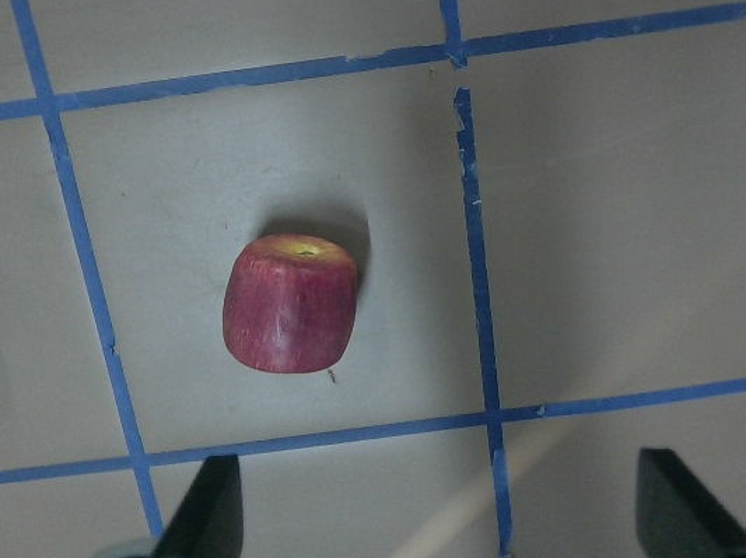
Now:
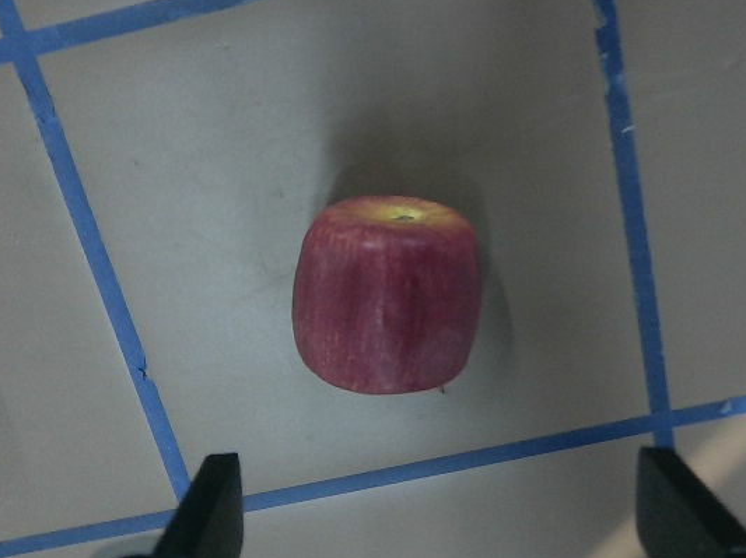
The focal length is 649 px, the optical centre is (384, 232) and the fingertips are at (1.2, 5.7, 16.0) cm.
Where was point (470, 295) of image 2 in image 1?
[343, 310]
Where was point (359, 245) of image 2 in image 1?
[268, 270]
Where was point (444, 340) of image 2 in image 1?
[321, 339]
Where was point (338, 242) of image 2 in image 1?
[255, 266]
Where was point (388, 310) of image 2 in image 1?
[283, 315]
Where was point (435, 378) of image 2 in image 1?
[313, 364]
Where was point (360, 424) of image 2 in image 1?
[271, 401]
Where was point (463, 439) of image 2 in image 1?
[347, 419]
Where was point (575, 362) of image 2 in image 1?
[432, 368]
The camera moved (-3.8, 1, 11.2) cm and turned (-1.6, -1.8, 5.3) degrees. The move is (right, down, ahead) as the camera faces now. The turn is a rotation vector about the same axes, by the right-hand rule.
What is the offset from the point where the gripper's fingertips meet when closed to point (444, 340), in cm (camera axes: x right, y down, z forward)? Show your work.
Same point in image 1: (321, 339)
Lens distortion: small
Corrected for the turn = (321, 339) rotated by (1.6, 1.8, -5.3) degrees = (351, 325)
Shift in x = 351 - 444 = -93 px
Pixels from centre = 351 - 384 = -33 px
Depth = (focal length · move right - pixels from centre · move ahead) / shift = (649 · (-3.8) - (-33) · 11.2) / (-93) = (-2466.2 - (-369.6)) / (-93) = -2096.6 / (-93) = 22.5 cm
Right of the camera = (x - centre x) · depth / focal length = (444 - 384) · 22.5 / 649 = 2.1 cm
Down from the camera = (y - centre y) · depth / focal length = (340 - 232) · 22.5 / 649 = 3.7 cm
From the fingertips = (right, down, depth) - fingertips = (2.1, 3.7, 22.5) - (1.2, 5.7, 16.0) = (0.9, -2.0, 6.5) cm
If I closed now, would that point be between the fingertips? no
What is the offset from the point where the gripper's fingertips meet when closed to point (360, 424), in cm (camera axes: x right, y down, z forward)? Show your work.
Same point in image 1: (271, 401)
Lens distortion: small
Corrected for the turn = (271, 401) rotated by (1.6, 1.8, -5.3) degrees = (308, 390)
Shift in x = 308 - 360 = -52 px
Pixels from centre = 308 - 384 = -76 px
Depth = (focal length · move right - pixels from centre · move ahead) / shift = (649 · (-3.8) - (-76) · 11.2) / (-52) = (-2466.2 - (-851.2)) / (-52) = -1615 / (-52) = 31.1 cm
Right of the camera = (x - centre x) · depth / focal length = (360 - 384) · 31.1 / 649 = -1.2 cm
Down from the camera = (y - centre y) · depth / focal length = (424 - 232) · 31.1 / 649 = 9.2 cm
From the fingertips = (right, down, depth) - fingertips = (-1.2, 9.2, 31.1) - (1.2, 5.7, 16.0) = (-2.4, 3.5, 15.1) cm
If I closed now, would that point be between the fingertips? no
